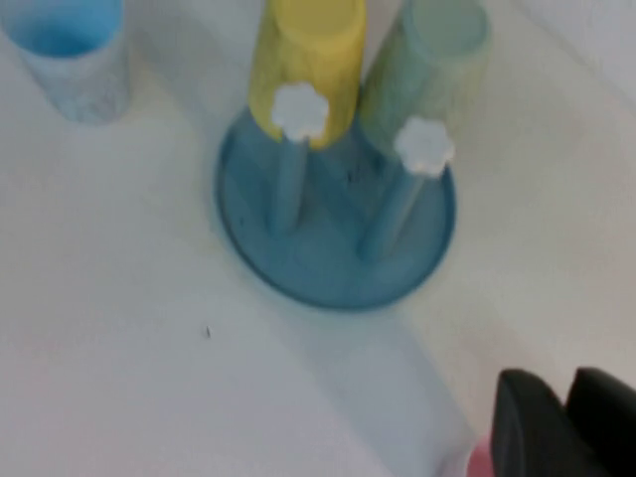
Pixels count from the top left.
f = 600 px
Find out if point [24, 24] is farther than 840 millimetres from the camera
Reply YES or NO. NO
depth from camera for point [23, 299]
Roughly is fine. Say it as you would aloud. four hundred nine millimetres
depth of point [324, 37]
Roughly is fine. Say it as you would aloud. three hundred forty-eight millimetres
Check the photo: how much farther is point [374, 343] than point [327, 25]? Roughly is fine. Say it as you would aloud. ninety-nine millimetres
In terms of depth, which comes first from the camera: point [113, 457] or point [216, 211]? point [113, 457]
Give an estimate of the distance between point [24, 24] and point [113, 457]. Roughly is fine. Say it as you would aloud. two hundred ninety-six millimetres
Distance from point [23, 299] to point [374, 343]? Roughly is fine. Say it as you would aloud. two hundred forty-eight millimetres
